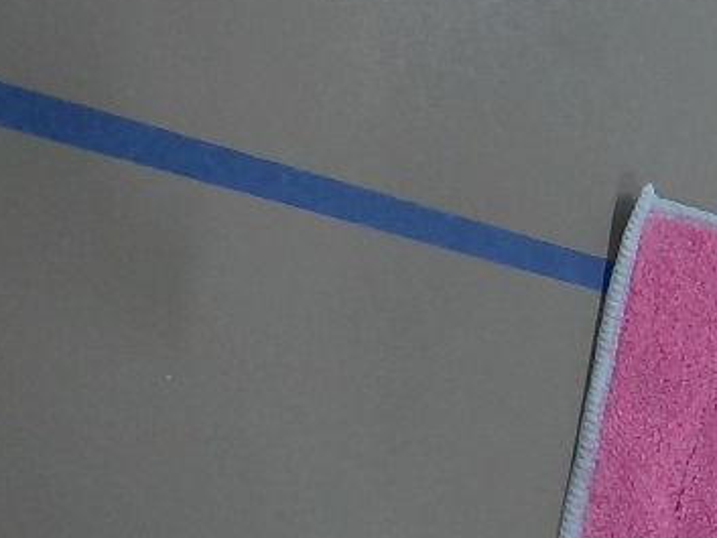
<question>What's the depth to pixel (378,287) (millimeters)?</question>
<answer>About 257 mm.</answer>
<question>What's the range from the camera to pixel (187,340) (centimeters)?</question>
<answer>It's 23.6 cm away.</answer>
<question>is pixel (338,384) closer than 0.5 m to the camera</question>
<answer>yes</answer>
